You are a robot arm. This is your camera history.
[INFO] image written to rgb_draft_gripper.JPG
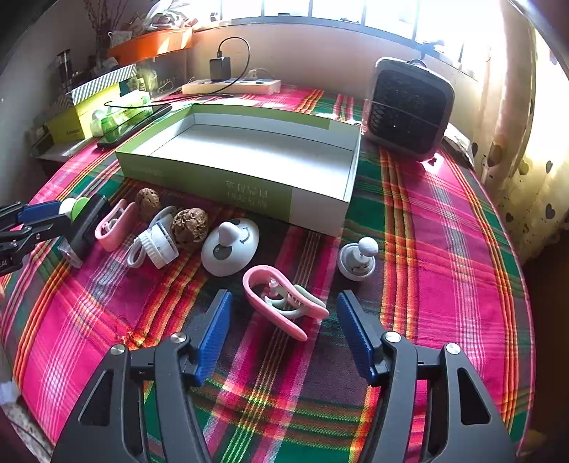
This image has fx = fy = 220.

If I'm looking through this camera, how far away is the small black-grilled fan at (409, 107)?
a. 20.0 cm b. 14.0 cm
a. 20.0 cm
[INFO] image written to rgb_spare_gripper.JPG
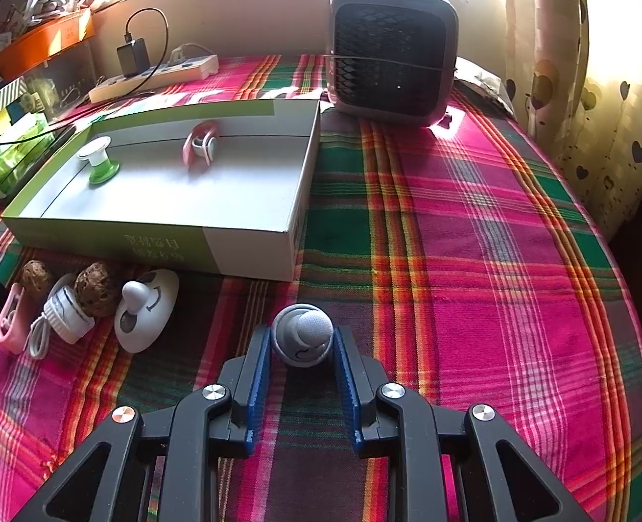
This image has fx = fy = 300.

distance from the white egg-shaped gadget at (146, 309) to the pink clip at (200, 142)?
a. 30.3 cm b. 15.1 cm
b. 15.1 cm
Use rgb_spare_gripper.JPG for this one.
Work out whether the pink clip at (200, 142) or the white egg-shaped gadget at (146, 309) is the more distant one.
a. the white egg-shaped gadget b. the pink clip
b. the pink clip
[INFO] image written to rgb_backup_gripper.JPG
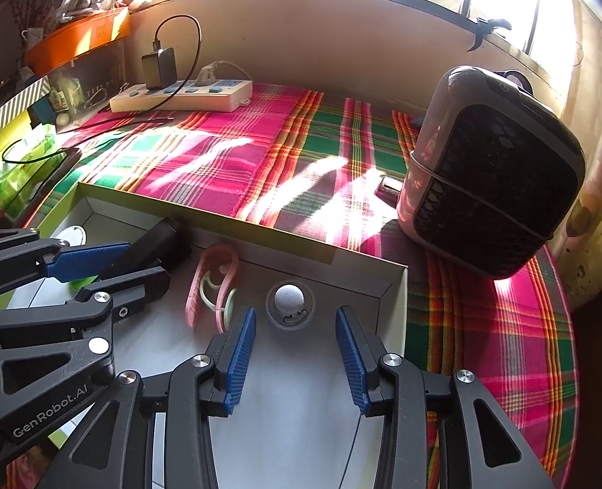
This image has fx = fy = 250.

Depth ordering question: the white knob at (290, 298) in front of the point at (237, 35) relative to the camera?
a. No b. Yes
b. Yes
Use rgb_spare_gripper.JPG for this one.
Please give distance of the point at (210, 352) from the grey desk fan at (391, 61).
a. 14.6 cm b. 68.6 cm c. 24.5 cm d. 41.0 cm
c. 24.5 cm
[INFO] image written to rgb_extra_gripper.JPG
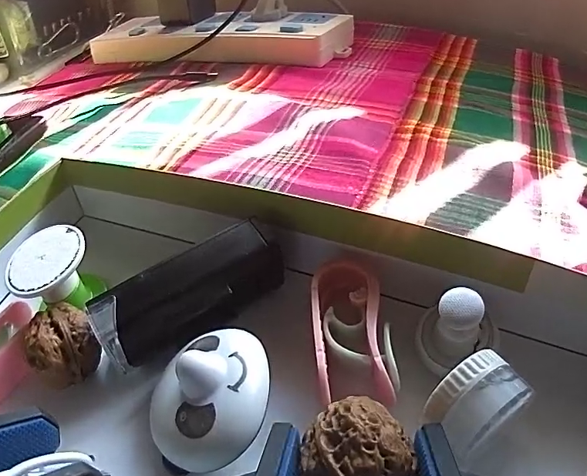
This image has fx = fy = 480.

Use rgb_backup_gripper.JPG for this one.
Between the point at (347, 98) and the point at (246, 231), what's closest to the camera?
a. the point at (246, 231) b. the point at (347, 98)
a. the point at (246, 231)
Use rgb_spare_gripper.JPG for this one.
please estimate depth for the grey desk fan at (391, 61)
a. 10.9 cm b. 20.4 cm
b. 20.4 cm
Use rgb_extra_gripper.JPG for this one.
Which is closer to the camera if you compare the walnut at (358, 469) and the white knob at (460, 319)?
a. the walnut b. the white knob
a. the walnut
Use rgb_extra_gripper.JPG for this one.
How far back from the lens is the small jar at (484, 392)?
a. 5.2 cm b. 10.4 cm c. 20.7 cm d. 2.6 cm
b. 10.4 cm
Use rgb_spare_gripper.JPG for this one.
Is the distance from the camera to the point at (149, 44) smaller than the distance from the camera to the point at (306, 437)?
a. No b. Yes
a. No
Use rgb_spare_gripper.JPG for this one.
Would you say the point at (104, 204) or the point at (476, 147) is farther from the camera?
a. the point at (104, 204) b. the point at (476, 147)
b. the point at (476, 147)
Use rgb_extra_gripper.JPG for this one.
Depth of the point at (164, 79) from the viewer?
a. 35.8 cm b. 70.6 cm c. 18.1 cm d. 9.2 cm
a. 35.8 cm
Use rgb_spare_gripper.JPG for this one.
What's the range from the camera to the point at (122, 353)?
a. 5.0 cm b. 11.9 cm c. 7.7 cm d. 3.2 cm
b. 11.9 cm
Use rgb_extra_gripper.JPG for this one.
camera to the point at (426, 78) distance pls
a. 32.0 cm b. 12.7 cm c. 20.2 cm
a. 32.0 cm
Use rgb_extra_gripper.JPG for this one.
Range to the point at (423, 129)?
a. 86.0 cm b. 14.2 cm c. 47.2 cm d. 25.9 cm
d. 25.9 cm
